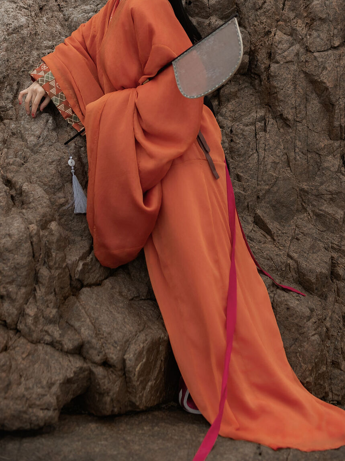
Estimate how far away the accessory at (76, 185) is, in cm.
392.0
